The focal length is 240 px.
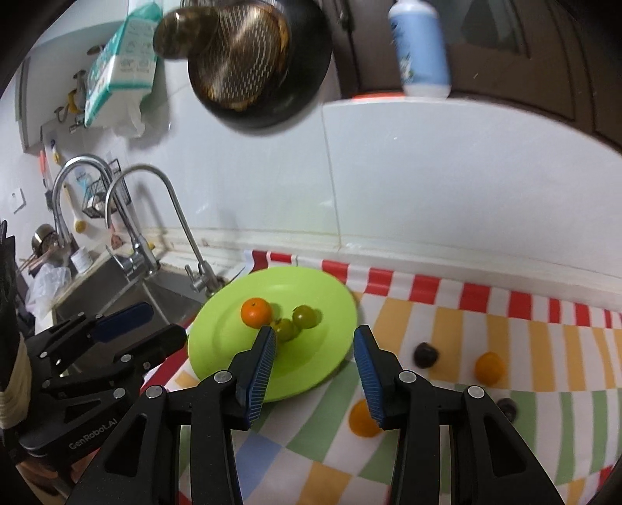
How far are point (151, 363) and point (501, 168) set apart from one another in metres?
0.353

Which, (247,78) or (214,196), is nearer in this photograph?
(247,78)

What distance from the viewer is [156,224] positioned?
57.2 centimetres

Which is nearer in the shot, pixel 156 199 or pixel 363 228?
pixel 363 228

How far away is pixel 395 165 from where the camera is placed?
252 mm

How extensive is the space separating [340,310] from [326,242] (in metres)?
0.119

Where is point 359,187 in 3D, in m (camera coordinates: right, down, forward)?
(0.057, -0.102, 0.289)

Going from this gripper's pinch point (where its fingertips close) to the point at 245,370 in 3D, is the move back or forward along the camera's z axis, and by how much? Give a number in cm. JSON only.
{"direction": "back", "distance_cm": 4.6}

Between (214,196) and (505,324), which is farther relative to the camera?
(214,196)

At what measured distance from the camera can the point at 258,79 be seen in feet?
0.674

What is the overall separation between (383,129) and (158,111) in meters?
0.435

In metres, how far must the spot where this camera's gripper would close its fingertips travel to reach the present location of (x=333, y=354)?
0.121

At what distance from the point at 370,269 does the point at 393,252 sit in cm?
4.0

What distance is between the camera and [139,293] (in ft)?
1.530

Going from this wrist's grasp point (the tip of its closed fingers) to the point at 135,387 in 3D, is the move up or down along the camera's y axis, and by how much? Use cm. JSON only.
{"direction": "down", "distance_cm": 2.3}

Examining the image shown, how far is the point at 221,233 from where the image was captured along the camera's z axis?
454 mm

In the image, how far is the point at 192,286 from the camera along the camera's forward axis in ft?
1.219

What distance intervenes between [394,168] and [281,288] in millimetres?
226

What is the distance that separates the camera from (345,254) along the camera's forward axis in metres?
0.342

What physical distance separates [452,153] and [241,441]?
0.371 metres

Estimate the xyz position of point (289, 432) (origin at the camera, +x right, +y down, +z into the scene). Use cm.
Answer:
(-2.4, 15.5, 18.5)

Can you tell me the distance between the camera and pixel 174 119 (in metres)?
0.330

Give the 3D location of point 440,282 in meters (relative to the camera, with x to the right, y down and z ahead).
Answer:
(0.169, 0.021, 0.289)

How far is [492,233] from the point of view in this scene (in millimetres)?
239

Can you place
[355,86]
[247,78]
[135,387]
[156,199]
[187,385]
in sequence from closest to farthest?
[135,387], [247,78], [187,385], [355,86], [156,199]

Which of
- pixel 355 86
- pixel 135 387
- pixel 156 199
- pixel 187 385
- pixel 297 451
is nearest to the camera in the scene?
pixel 135 387

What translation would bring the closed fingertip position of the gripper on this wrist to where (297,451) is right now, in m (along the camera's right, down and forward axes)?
(-0.016, 0.128, 0.038)
